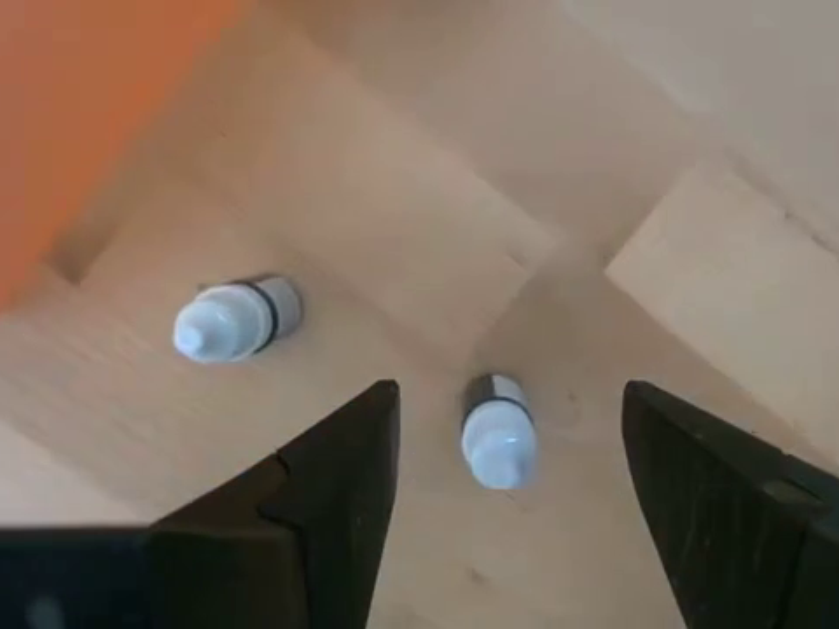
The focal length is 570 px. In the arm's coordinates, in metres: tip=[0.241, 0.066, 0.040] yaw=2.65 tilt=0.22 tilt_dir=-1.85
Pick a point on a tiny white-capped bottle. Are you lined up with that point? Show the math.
Tiny white-capped bottle: at (245, 313)
Where the gripper would land: (516, 351)
Gap right in the picture: about -0.062 m
Gap up in the picture: about 0.017 m
Picture right, in the arm's axes = (cos(yaw), sin(yaw)) = (cos(2.65), sin(2.65)) = (-0.882, 0.472)
Picture up, in the arm's axes = (-sin(yaw), cos(yaw)) = (-0.472, -0.882)
Move = gap right * picture right + gap up * picture up = -0.062 * (-0.882, 0.472) + 0.017 * (-0.472, -0.882) = (0.047, -0.044) m
Goal = tip + move = (0.241, 0.066) + (0.047, -0.044) = (0.288, 0.022) m
Distance to move = sqrt(0.047^2 + (-0.044)^2) = 0.064 m
Lined up (within 0.02 m)? 0.064 >= 0.02, so no
